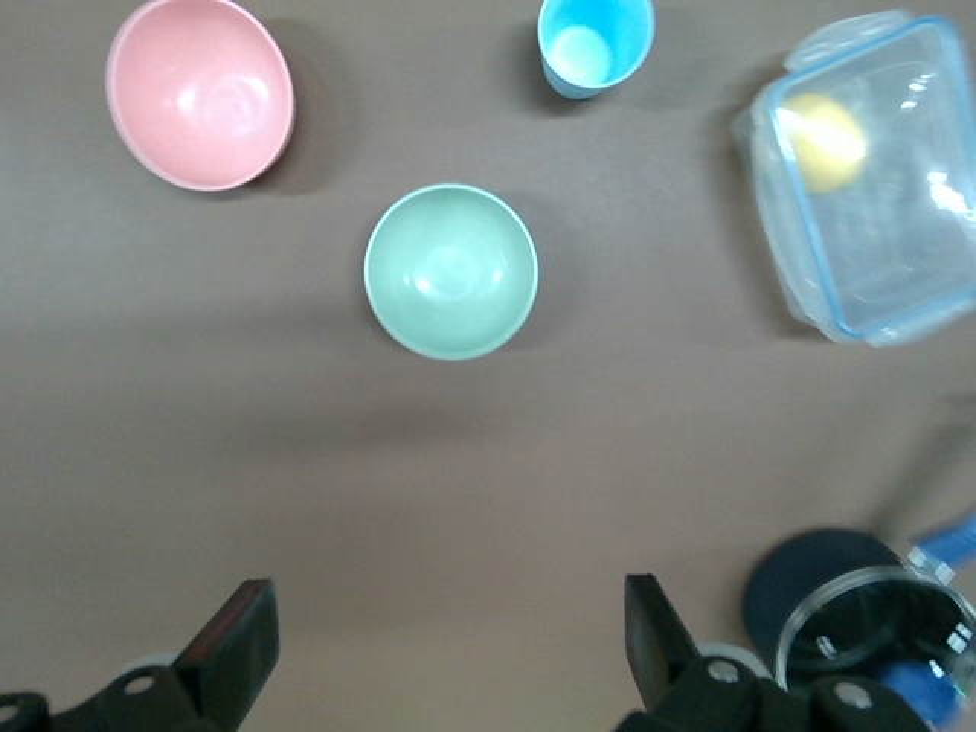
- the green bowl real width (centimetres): 13.9
